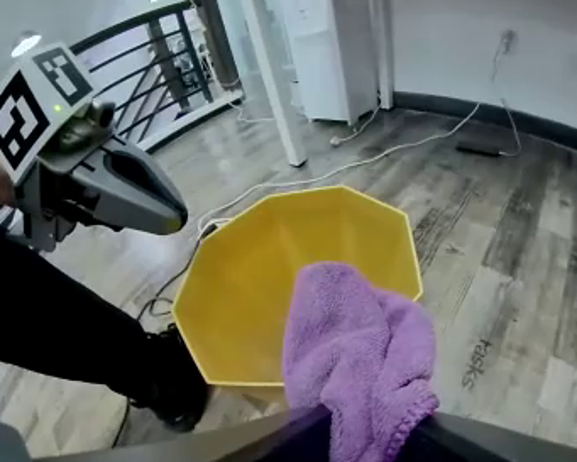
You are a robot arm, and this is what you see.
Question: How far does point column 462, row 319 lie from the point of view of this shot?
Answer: 382 millimeters

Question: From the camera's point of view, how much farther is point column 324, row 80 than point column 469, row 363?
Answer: 884 millimeters

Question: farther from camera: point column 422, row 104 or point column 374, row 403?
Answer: point column 422, row 104

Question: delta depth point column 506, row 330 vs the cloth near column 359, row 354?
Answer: 238 millimeters

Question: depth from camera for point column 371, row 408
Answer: 76 millimeters

